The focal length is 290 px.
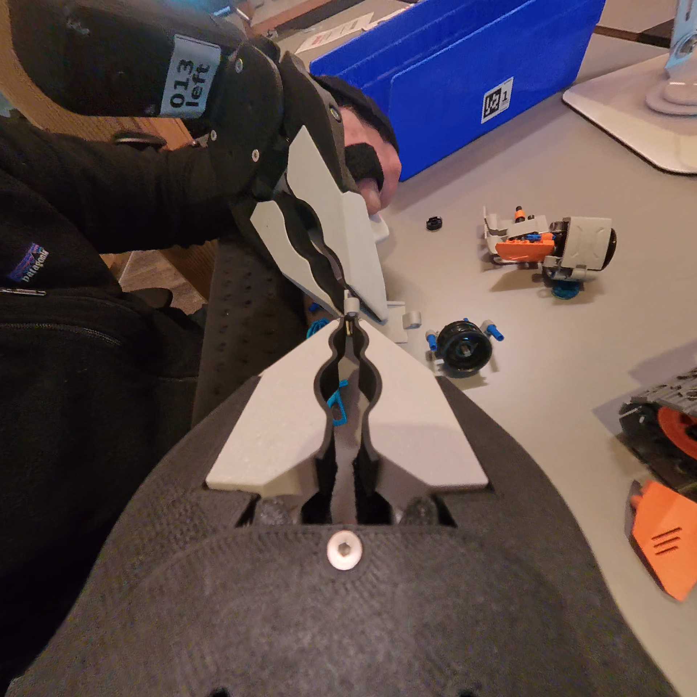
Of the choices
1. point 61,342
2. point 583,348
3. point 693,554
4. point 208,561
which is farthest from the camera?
point 61,342

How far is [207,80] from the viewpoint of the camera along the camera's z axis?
0.515 ft

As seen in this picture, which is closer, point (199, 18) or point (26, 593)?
point (199, 18)

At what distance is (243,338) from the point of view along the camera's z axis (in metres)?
0.258

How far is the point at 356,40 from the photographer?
0.403m

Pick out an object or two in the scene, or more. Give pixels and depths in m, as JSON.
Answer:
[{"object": "orange wedge", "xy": [664, 535], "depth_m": 0.127}, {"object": "table", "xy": [547, 415], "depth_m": 0.176}]

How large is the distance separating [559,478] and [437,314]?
13.3cm

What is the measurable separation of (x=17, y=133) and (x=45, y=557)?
14.25 inches

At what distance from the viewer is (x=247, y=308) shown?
0.278 metres

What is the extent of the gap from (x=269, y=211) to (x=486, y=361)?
0.537 feet

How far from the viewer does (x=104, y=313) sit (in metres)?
0.266

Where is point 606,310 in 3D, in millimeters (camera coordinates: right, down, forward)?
(177, -26, 200)

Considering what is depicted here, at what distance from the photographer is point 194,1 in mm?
2663

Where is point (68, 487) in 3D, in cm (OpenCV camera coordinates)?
(-20.1, 10.0, 21.0)

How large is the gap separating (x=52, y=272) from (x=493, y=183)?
432 millimetres

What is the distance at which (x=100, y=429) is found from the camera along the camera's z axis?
232 mm

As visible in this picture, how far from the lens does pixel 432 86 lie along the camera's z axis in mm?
292

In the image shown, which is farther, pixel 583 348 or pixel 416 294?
pixel 416 294
